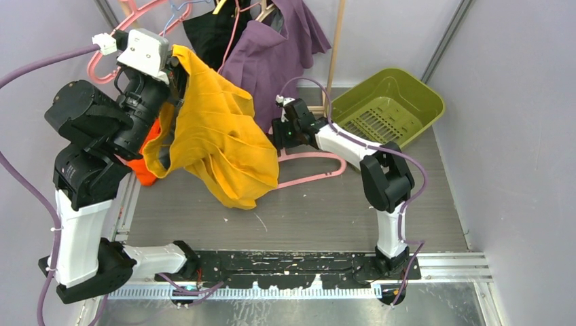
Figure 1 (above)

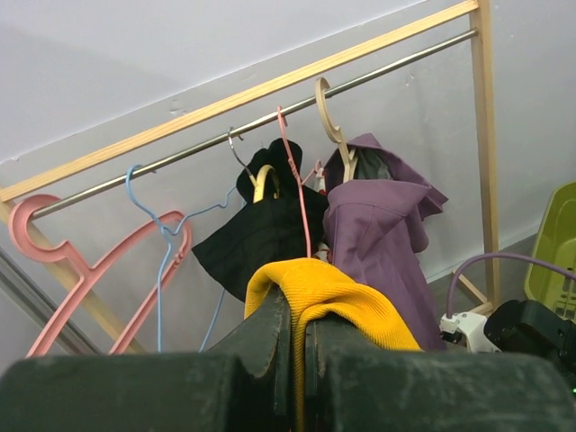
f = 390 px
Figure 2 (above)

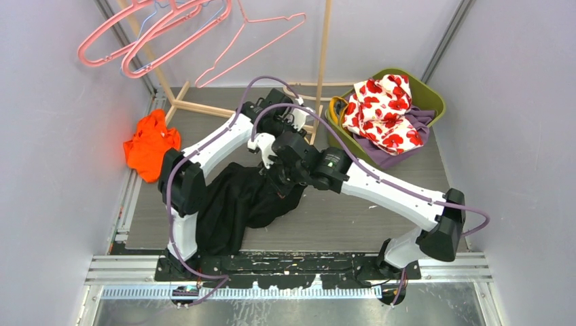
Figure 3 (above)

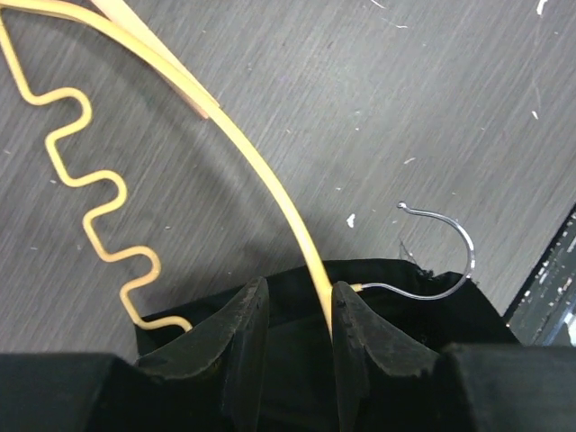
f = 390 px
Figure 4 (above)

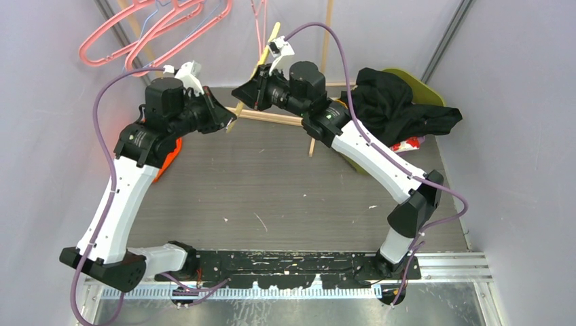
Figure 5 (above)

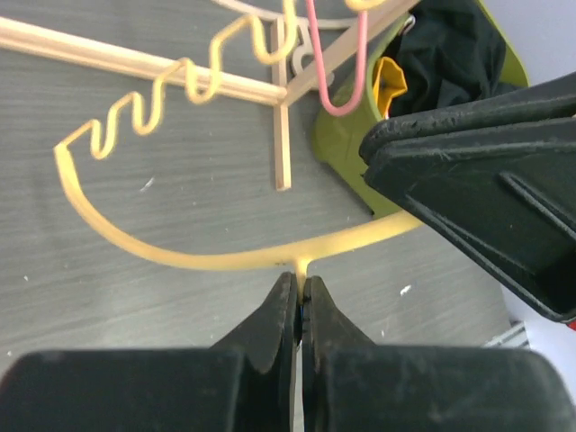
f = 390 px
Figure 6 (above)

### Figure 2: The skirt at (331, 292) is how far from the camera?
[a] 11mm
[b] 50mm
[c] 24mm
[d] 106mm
d

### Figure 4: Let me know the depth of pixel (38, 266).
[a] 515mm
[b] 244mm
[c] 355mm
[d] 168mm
b

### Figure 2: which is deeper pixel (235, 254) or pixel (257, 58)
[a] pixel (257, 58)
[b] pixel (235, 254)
a

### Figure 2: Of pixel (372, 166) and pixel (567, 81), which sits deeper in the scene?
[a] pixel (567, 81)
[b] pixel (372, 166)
a

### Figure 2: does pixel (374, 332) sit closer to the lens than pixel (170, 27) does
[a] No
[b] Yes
b

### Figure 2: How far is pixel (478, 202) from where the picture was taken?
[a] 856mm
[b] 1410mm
a

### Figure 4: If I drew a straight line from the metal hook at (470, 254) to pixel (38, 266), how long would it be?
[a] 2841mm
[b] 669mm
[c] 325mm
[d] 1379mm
c

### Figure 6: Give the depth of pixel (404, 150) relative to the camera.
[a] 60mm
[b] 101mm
b

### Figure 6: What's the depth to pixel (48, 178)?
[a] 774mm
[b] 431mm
b

